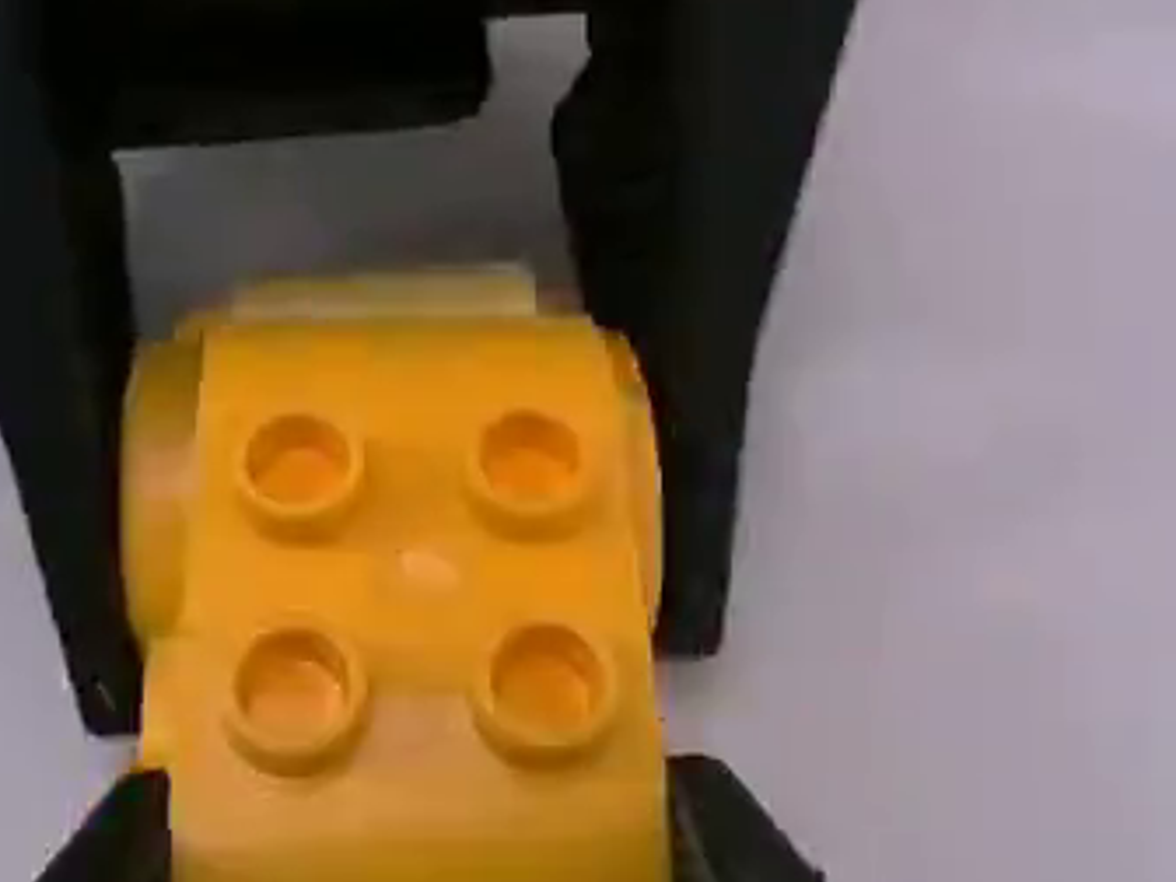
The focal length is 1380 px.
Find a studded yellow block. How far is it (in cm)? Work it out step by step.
Location: (390, 474)
Endpoints: (143, 733), (654, 716)
Size in the image = √((654 - 143)² + (733 - 716)²) = 511 px
Physical size ≈ 3.6 cm
Depth = focal length · physical size / size in the image = 1380 · 3.6 / 511 = 9.7 cm
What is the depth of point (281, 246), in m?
0.198
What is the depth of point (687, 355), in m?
0.138
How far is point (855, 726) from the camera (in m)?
0.158
